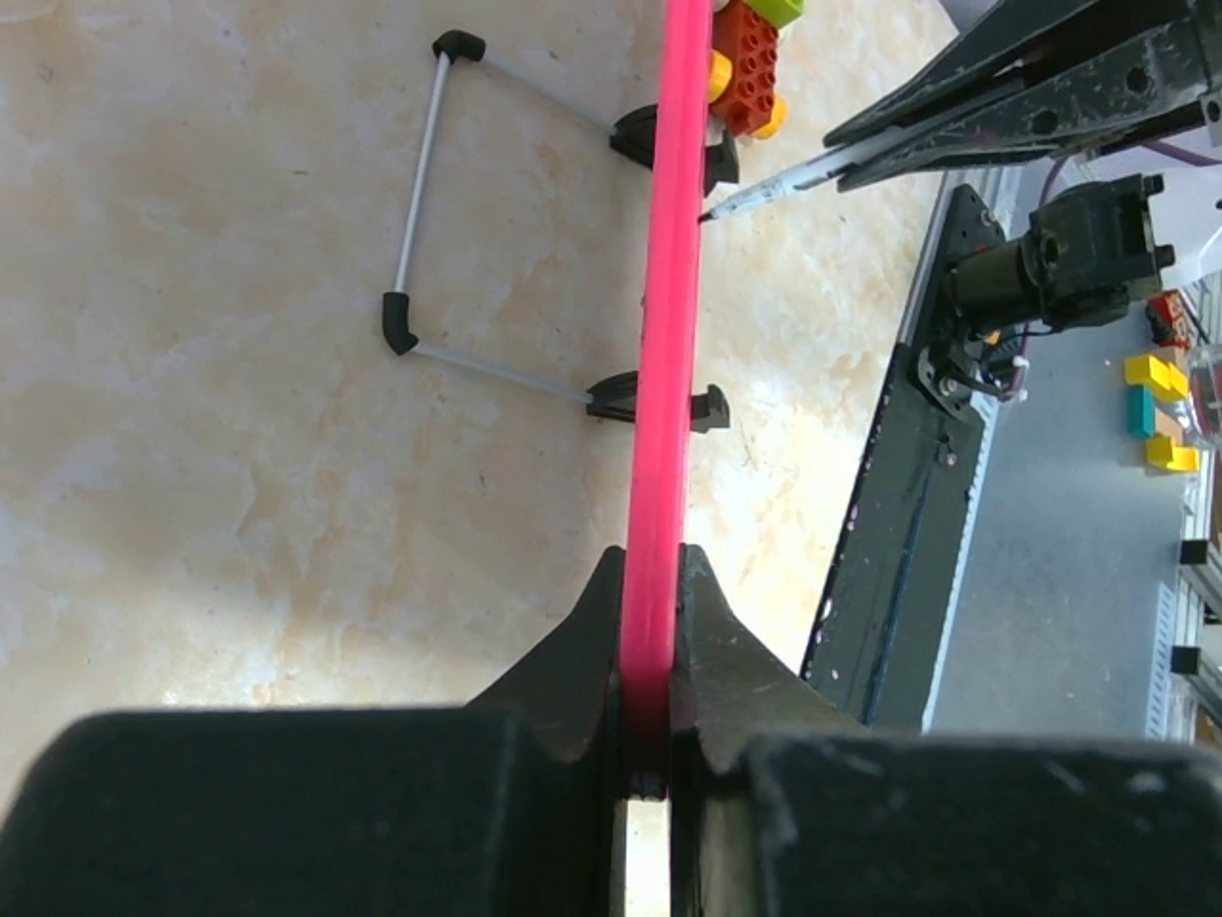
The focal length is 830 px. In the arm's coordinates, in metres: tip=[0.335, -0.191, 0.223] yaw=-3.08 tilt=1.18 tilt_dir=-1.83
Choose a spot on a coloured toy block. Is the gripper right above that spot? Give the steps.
Coloured toy block: at (747, 119)
Going straight down, the gripper lands at: (322, 598)
Error right in the image ~ 0.211 m
Error up in the image ~ 0.279 m
Image right, in the arm's axes = (cos(yaw), sin(yaw)) = (cos(-3.08), sin(-3.08)) = (-0.998, -0.062)
Image up, in the arm's axes = (-sin(yaw), cos(yaw)) = (0.062, -0.998)
Move = error right * image right + error up * image up = 0.211 * (-0.998, -0.062) + 0.279 * (0.062, -0.998) = (-0.193, -0.292) m
Goal = tip + move = (0.335, -0.191) + (-0.193, -0.292) = (0.142, -0.483) m
Length of the move = sqrt((-0.193)**2 + (-0.292)**2) = 0.350 m
Lined up (within 0.02 m)? 0.350 >= 0.02, so no
